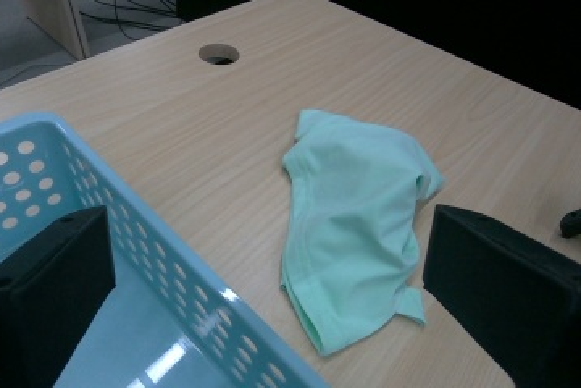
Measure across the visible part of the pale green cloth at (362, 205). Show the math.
True span ≈ 16.0 cm
Edges: (361, 339), (364, 124)
Span in the image = √((364 − 361)² + (339 − 124)²) = 215 px
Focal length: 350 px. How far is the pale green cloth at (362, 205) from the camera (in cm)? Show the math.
Depth = focal length × true span ÷ span in the image = 350 × 16.0 ÷ 215 = 26.0 cm
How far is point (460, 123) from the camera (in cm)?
37.0
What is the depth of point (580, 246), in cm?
28.0
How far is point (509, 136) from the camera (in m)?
0.363
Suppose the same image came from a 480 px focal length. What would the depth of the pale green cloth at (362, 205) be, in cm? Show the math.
Depth = focal length × true span ÷ span in the image = 480 × 16.0 ÷ 215 = 35.7 cm
